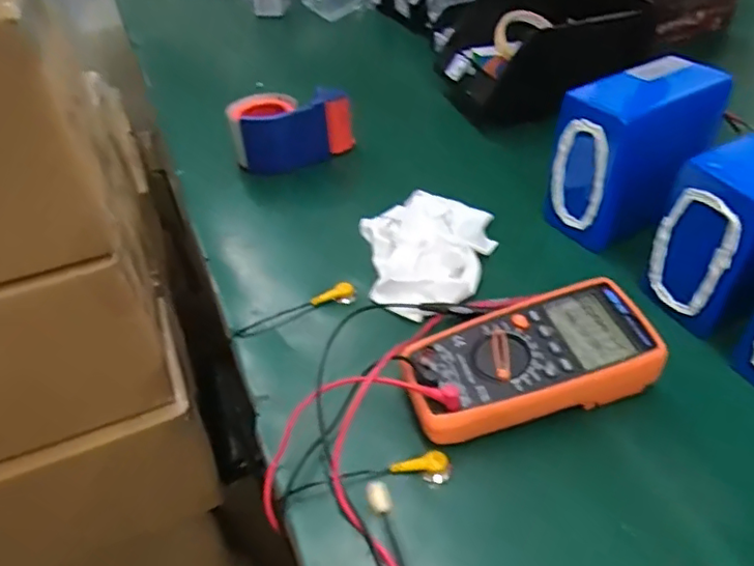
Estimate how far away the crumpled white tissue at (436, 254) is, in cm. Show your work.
Opposite edges: (368, 244), (498, 244)
True span ≈ 12.7 cm
Apparent span = 498 − 368 = 130 px
Focal length ≈ 620 px
Distance = focal length × true span / apparent span = 620 × 12.7 / 130 = 60.6 cm
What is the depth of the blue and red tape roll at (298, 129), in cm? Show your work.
Opposite edges: (233, 138), (352, 122)
True span ≈ 15.1 cm
Apparent span = √((352 − 233)² + (138 − 122)²) = 120 px
Distance = focal length × true span / apparent span = 620 × 15.1 / 120 = 78.0 cm
